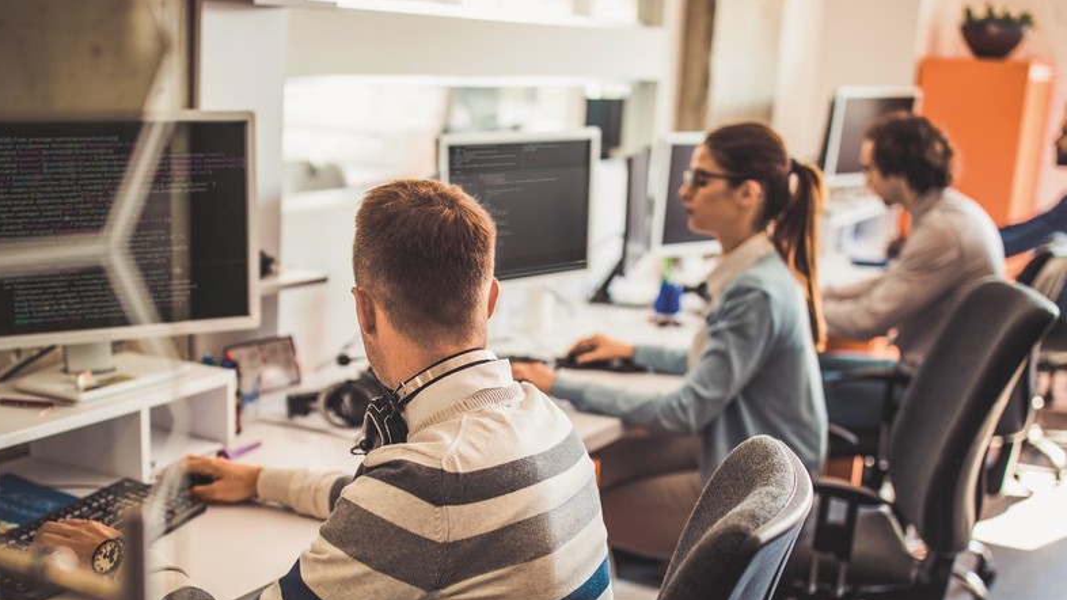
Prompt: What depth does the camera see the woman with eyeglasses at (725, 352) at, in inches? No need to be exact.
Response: 144 inches.

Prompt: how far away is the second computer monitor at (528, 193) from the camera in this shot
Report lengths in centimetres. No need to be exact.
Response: 415 centimetres.

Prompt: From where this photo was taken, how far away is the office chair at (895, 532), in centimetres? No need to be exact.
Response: 373 centimetres.

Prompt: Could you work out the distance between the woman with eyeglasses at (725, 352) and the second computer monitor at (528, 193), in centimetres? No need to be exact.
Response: 72 centimetres.

